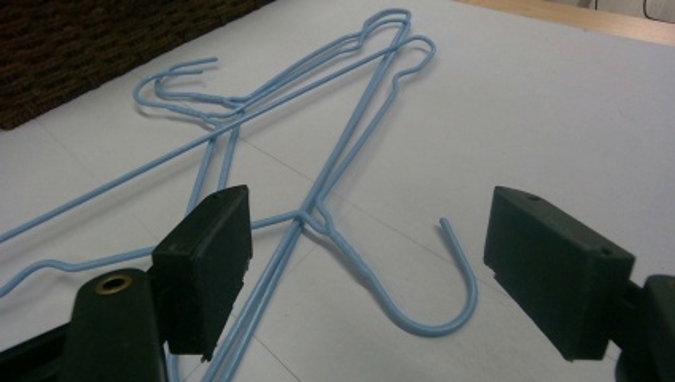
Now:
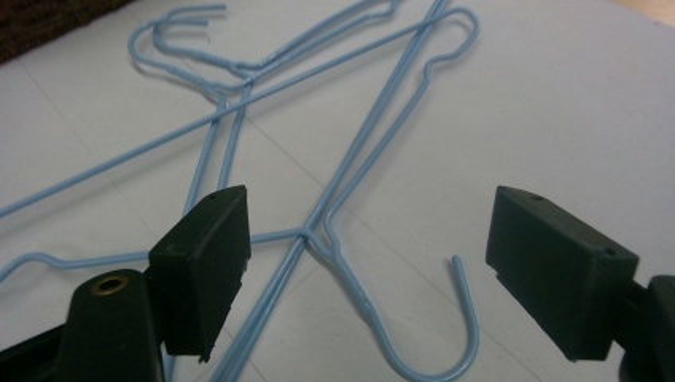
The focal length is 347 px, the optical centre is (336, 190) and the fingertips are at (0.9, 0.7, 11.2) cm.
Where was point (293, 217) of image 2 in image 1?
[289, 205]
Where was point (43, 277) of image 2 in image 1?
[54, 282]
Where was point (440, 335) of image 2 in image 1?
[439, 290]
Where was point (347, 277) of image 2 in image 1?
[343, 247]
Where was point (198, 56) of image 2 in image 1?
[195, 97]
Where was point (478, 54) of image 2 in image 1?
[439, 68]
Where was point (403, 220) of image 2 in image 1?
[390, 198]
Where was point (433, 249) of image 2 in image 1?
[422, 218]
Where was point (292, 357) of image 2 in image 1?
[296, 328]
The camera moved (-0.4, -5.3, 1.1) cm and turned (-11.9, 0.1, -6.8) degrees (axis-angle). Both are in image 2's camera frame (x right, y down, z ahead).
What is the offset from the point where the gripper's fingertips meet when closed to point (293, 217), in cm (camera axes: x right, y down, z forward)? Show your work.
In image 1: (289, 205)
Lens distortion: small
Without the rotation = (289, 205) rotated by (11.9, -0.1, 6.8) degrees = (291, 127)
Parallax in y = 127 - 217 = -90 px
Pixels from centre = 127 - 190 = -63 px
Depth = (focal length · move down - pixels from centre · move ahead) / parallax = (347 · (-5.3) - (-63) · 1.1) / (-90) = (-1839.1 - (-69.3)) / (-90) = -1769.8 / (-90) = 19.7 cm
Right of the camera = (x - centre x) · depth / focal length = (293 - 336) · 19.7 / 347 = -2.4 cm
Down from the camera = (y - centre y) · depth / focal length = (217 - 190) · 19.7 / 347 = 1.5 cm
Offset = (right, down, depth) - fingertips = (-2.4, 1.5, 19.7) - (0.9, 0.7, 11.2) = (-3.3, 0.8, 8.5) cm
Between the fingers? no
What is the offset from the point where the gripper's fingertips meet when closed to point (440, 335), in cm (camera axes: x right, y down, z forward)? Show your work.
In image 1: (439, 290)
Lens distortion: small
Without the rotation = (439, 290) rotated by (11.9, -0.1, 6.8) degrees = (426, 226)
Parallax in y = 226 - 335 = -109 px
Pixels from centre = 226 - 190 = 36 px
Depth = (focal length · move down - pixels from centre · move ahead) / parallax = (347 · (-5.3) - 36 · 1.1) / (-109) = (-1839.1 - 39.6) / (-109) = -1878.7 / (-109) = 17.2 cm
Right of the camera = (x - centre x) · depth / focal length = (440 - 336) · 17.2 / 347 = 5.2 cm
Down from the camera = (y - centre y) · depth / focal length = (335 - 190) · 17.2 / 347 = 7.2 cm
Offset = (right, down, depth) - fingertips = (5.2, 7.2, 17.2) - (0.9, 0.7, 11.2) = (4.3, 6.5, 6.0) cm
Between the fingers? no
